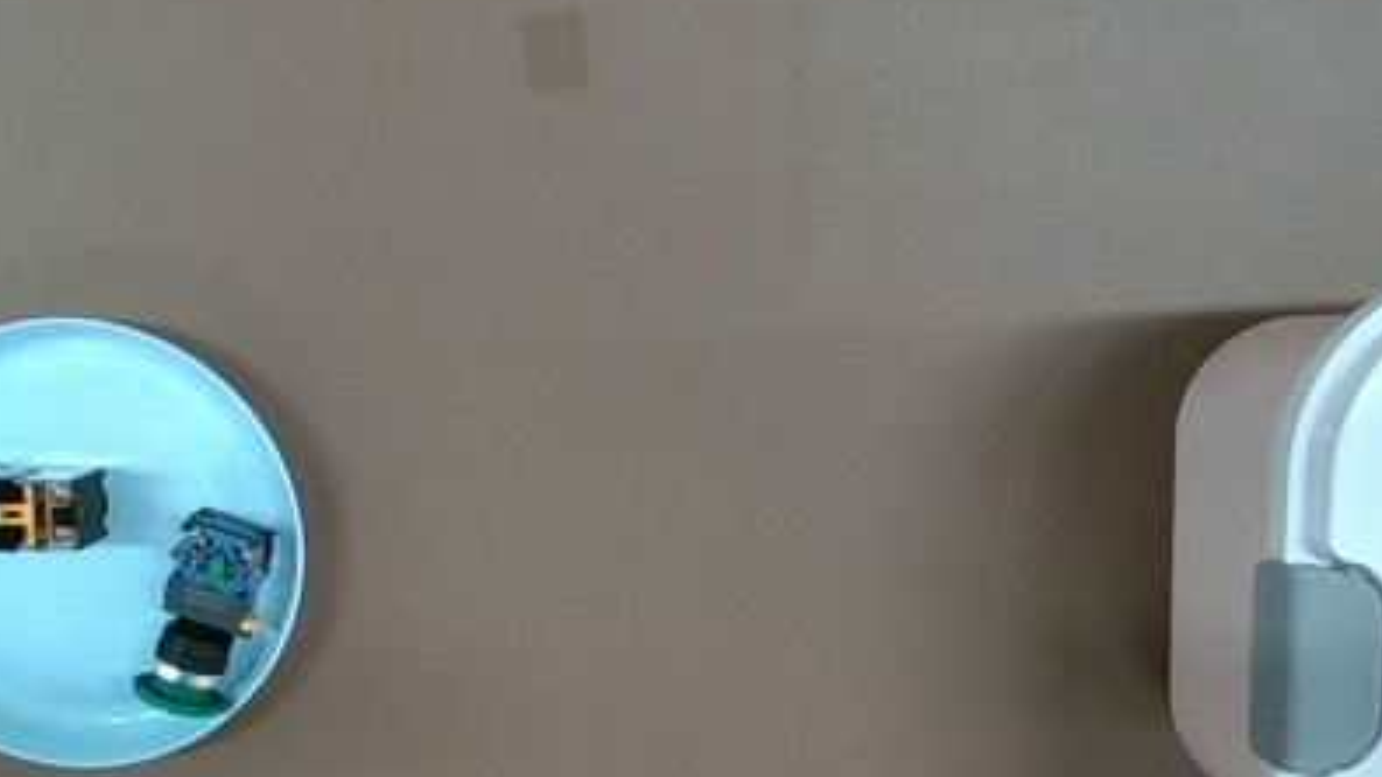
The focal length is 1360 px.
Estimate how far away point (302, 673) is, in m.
0.571
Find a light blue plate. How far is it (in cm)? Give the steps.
Pixel: (22, 645)
Edge pixels: (75, 320), (75, 764)
Apparent span = 764 - 320 = 444 px
True span ~ 18.3 cm
Distance = focal length * true span / apparent span = 1360 * 18.3 / 444 = 56.1 cm
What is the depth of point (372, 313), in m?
0.548
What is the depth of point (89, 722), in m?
0.570
